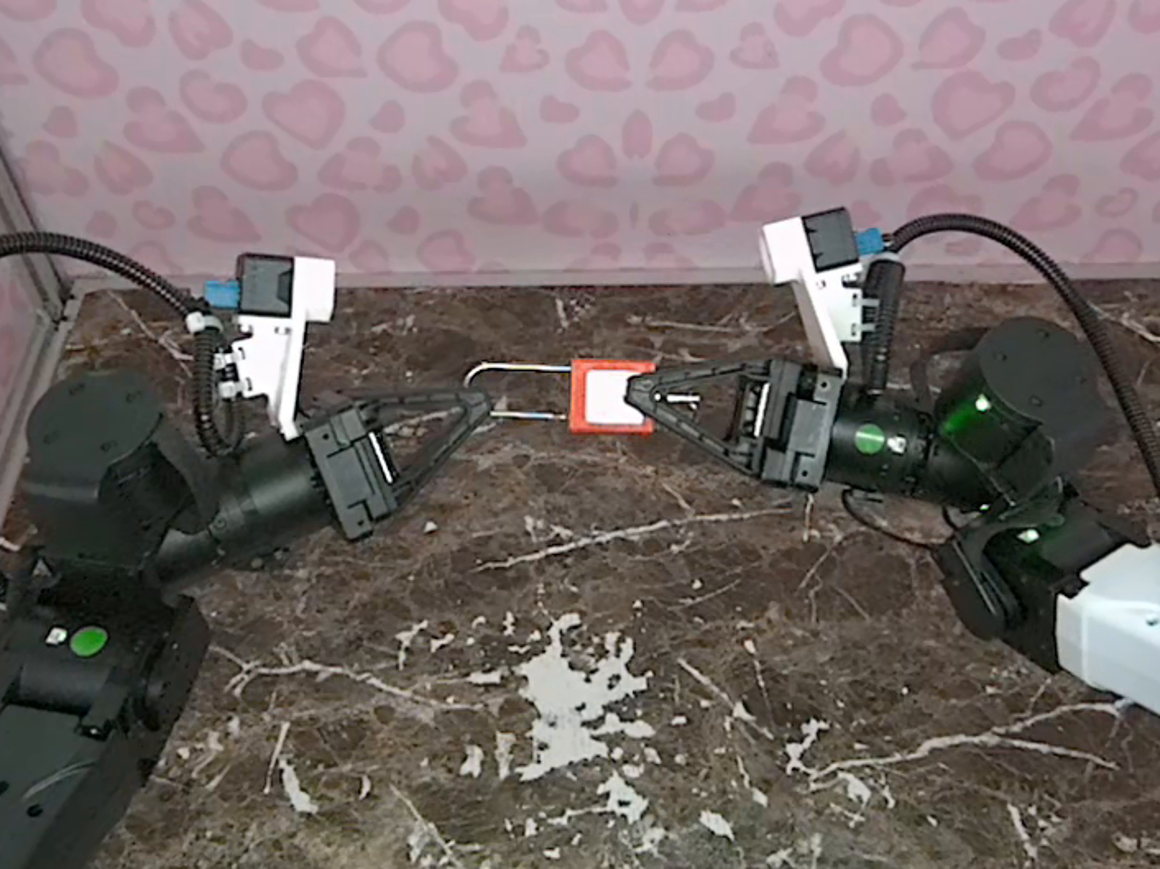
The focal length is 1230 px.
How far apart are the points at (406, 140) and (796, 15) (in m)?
0.37
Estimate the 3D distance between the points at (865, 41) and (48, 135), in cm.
74.4
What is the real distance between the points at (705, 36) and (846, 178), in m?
0.21
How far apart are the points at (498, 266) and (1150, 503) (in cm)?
64.9
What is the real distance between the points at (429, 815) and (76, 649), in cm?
41.6
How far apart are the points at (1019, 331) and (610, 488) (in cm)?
53.1
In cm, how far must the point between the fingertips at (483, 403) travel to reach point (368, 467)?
7.6
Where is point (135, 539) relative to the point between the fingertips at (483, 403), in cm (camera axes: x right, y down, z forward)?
-14.8, 5.9, -10.8
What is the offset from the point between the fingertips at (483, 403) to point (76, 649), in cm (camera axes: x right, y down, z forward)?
-16.9, 10.6, -12.0
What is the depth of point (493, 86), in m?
1.10
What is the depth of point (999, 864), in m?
0.86
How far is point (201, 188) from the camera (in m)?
1.18
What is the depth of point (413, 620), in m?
0.99
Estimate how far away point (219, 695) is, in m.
0.95
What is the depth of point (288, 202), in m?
1.20
